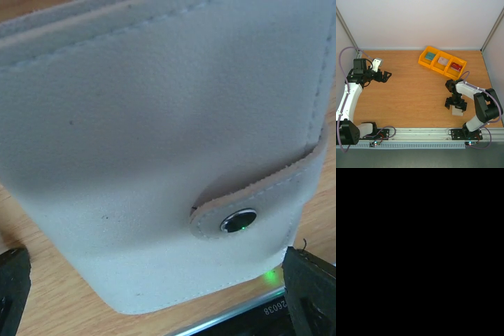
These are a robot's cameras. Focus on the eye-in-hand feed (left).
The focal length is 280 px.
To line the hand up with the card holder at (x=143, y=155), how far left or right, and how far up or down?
Translate 0.3 cm left and 4.9 cm up.
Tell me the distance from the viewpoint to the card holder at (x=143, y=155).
Close to 5.8 cm.
